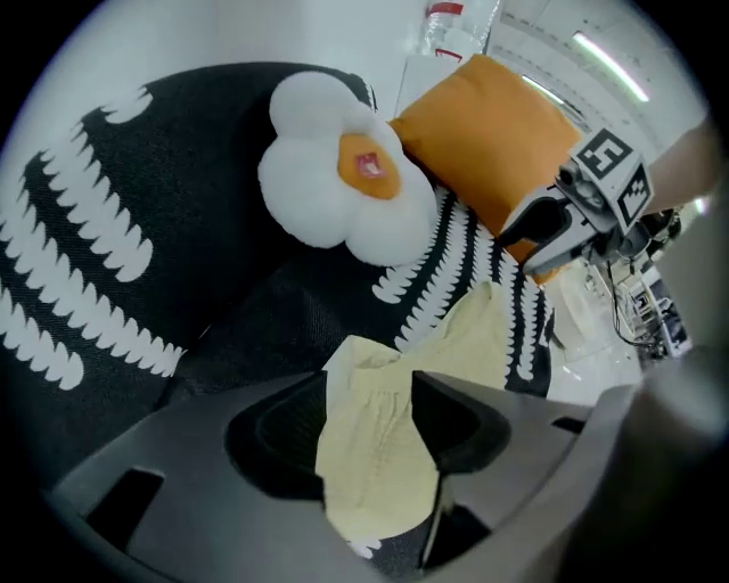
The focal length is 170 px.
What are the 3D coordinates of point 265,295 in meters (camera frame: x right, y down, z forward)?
(-0.125, 0.006, 0.198)

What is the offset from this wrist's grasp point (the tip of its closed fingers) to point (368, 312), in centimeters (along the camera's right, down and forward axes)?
(-0.5, -2.5, 10.9)

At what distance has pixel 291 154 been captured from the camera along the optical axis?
157mm

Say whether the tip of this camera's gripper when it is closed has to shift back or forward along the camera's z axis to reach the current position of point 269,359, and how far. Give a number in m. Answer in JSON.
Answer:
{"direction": "forward", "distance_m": 0.058}

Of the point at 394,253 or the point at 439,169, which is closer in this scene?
the point at 394,253

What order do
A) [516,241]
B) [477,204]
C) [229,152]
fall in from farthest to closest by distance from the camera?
[477,204] → [516,241] → [229,152]

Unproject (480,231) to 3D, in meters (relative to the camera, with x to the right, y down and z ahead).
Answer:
(0.255, -0.132, 0.335)

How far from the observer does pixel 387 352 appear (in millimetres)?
167

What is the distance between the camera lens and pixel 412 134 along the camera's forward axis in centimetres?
28.4

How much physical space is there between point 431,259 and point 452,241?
3.11 inches

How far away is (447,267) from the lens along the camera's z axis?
278 millimetres

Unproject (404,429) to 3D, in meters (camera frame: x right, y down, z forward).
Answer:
(0.032, 0.115, 0.117)

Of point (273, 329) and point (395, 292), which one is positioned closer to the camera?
point (273, 329)

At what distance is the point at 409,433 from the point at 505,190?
15.90 inches

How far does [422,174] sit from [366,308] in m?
0.293

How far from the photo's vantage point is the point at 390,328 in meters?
0.213

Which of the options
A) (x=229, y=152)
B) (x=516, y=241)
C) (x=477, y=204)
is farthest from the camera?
(x=477, y=204)

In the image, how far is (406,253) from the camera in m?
0.254

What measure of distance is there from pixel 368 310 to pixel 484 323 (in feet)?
0.528

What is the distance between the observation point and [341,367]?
0.155 m

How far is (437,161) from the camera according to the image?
291 millimetres

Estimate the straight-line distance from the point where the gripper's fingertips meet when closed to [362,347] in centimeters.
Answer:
5.5

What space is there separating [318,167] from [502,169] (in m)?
0.327

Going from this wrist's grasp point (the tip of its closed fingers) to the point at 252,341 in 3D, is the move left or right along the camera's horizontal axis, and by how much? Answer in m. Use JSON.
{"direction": "left", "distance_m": 0.139}

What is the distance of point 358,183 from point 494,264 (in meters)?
0.306

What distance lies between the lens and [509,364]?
202 mm

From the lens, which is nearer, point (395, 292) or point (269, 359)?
point (269, 359)
